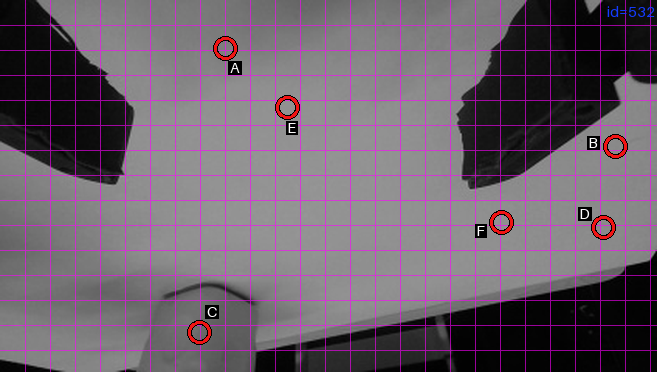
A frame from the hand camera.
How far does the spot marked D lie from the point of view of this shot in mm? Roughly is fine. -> 282mm.
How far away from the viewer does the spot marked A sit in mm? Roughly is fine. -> 150mm.
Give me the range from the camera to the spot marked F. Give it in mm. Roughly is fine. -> 268mm.
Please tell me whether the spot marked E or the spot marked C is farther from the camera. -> The spot marked C.
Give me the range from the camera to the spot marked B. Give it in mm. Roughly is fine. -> 209mm.
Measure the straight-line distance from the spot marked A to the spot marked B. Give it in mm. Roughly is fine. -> 237mm.
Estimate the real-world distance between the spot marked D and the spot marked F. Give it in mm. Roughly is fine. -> 95mm.
